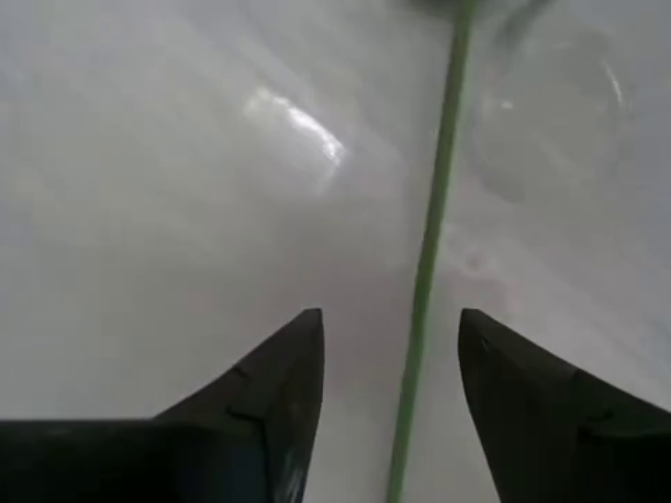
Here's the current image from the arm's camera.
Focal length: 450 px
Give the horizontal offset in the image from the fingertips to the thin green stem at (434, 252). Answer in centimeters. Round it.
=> 1 centimetre to the right
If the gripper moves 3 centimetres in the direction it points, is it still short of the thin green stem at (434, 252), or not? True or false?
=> false
